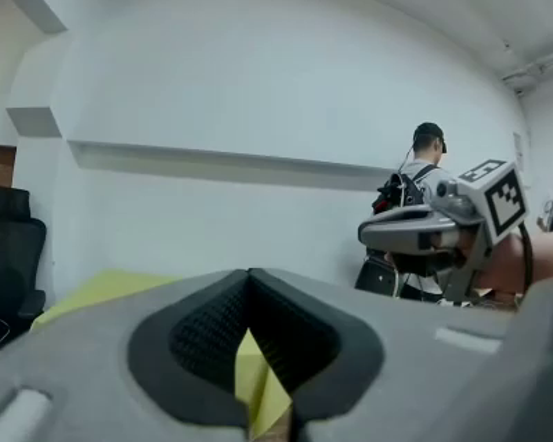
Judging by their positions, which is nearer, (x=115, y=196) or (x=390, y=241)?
(x=390, y=241)

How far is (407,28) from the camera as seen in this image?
1294 millimetres

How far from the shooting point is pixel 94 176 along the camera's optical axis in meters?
1.00

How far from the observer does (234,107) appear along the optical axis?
101.9 centimetres

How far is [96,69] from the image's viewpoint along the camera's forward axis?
76.6 cm

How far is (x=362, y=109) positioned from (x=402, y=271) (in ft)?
4.27

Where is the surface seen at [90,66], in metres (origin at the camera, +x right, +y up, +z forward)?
(-1.146, 0.895, 0.750)

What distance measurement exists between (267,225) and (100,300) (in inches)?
37.57

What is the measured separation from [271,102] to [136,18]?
112.7 cm

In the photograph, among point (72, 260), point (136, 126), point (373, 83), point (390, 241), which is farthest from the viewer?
point (373, 83)

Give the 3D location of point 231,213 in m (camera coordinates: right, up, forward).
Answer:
(-0.268, 0.041, 1.241)

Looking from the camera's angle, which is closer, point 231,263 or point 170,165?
point 170,165

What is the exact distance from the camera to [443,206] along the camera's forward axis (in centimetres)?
23.5

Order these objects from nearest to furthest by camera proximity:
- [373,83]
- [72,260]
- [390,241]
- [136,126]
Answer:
[390,241] < [136,126] < [72,260] < [373,83]

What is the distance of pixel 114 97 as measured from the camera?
2.735 ft

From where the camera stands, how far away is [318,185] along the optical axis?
135.1 centimetres

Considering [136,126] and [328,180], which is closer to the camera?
[136,126]

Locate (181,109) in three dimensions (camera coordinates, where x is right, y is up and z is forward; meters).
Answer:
(-0.513, 0.593, 0.948)

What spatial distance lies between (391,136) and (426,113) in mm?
496

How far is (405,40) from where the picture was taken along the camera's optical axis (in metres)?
1.29

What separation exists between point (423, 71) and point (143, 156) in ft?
7.69

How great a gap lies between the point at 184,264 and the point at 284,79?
128.8 cm

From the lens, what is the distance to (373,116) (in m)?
1.25
